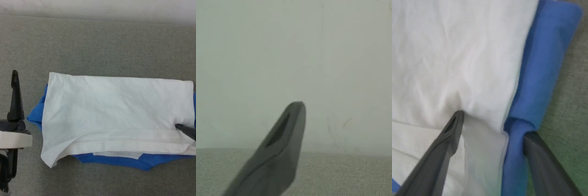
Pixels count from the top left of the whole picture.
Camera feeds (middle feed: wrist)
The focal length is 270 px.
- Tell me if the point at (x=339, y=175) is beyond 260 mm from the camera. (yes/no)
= yes
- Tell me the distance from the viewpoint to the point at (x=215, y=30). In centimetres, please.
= 54.9
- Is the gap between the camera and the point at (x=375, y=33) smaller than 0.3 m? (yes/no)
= no
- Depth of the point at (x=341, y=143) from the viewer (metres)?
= 0.568
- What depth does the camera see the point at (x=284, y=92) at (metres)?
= 0.561
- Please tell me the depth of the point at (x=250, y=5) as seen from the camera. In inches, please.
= 20.1
